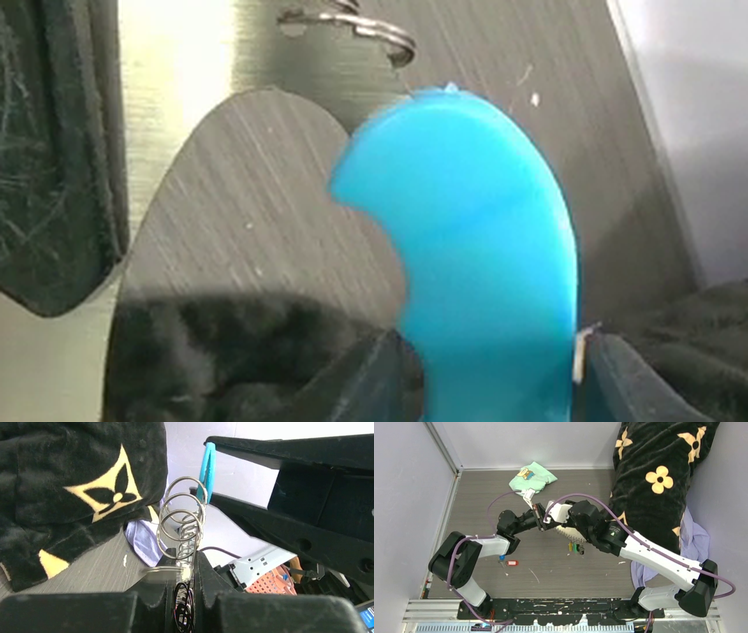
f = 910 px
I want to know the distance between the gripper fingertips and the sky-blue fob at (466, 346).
0.4 inches

